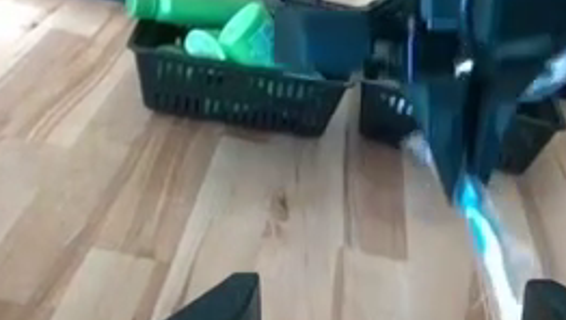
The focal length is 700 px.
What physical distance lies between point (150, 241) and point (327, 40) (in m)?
0.153

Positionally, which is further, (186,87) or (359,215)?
(186,87)

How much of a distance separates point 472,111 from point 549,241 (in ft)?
0.506

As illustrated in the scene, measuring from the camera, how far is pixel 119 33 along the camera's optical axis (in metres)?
0.620

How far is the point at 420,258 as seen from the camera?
1.382ft

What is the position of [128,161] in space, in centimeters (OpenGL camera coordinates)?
(-9.8, -0.1, -45.8)

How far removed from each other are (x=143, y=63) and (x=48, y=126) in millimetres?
75

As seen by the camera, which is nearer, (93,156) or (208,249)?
(208,249)

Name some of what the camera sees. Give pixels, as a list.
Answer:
- blue-and-white stick [484,236]

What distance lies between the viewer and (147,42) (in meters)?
0.507

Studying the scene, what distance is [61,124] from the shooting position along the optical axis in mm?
482

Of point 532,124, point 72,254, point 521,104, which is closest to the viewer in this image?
point 72,254

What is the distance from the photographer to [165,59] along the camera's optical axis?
48.3 cm

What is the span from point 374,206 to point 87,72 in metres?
0.247

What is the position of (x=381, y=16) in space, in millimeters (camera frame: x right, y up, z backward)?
(50, 71, -350)

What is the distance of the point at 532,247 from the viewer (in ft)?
1.486

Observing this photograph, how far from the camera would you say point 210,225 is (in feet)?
1.361

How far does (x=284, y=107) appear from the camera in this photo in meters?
0.500
